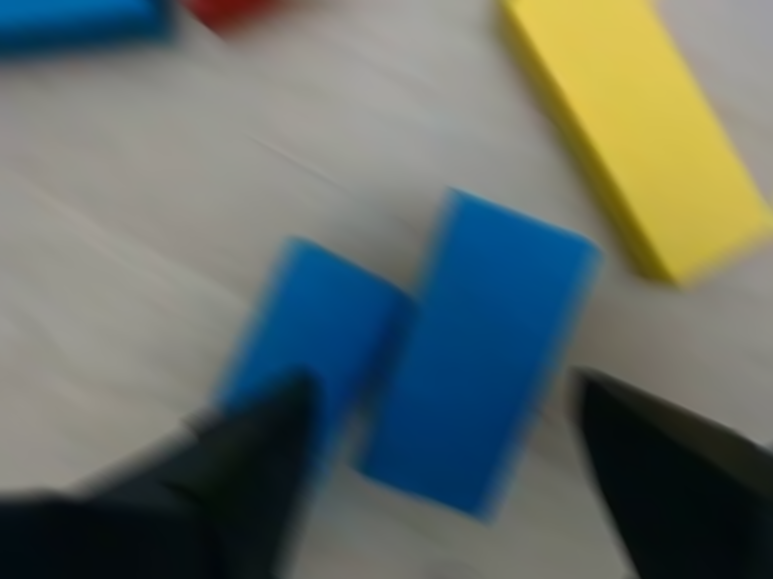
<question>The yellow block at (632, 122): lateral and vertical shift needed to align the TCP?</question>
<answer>Right 38 mm / up 51 mm</answer>
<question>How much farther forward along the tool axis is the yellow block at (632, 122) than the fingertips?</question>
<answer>22 mm</answer>
